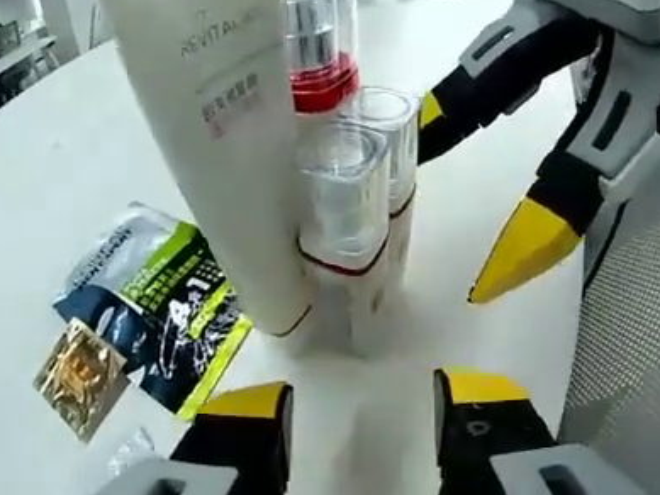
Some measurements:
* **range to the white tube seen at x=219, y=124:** 8.7 cm
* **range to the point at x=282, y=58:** 9.8 cm
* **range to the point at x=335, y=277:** 13.1 cm
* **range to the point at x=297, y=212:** 12.6 cm
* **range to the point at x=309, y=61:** 11.8 cm
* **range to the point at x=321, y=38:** 11.4 cm
